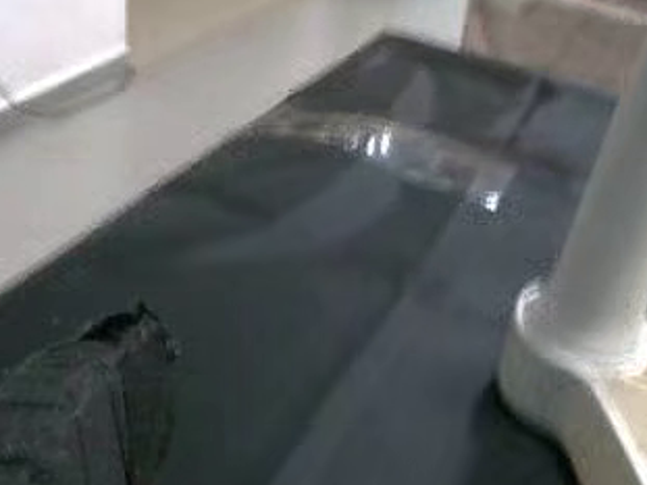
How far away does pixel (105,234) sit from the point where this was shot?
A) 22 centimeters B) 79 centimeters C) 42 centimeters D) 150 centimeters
C
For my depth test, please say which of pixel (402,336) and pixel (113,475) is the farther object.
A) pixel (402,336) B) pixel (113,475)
A
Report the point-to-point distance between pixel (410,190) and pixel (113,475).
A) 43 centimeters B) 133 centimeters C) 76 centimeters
A
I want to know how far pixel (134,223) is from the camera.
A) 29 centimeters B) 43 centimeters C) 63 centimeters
B
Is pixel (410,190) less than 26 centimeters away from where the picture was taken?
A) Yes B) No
B
